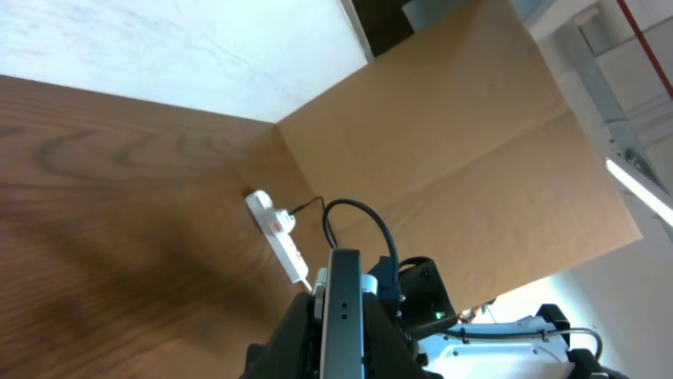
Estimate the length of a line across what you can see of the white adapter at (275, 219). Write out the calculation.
Actual span ≈ 20.6 cm
Opposite edges: (258, 190), (307, 274)
Span in the image = sqrt((307 - 258)^2 + (274 - 190)^2) = 97 px
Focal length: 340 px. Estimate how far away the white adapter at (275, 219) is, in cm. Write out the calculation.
Depth = focal length * actual span / span in the image = 340 * 20.6 / 97 = 72.2 cm
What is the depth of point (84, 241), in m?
0.359
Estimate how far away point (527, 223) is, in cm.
98.2
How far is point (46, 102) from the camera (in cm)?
40.2
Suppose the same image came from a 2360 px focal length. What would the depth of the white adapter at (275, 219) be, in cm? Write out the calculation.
Depth = focal length * actual span / span in the image = 2360 * 20.6 / 97 = 501.2 cm
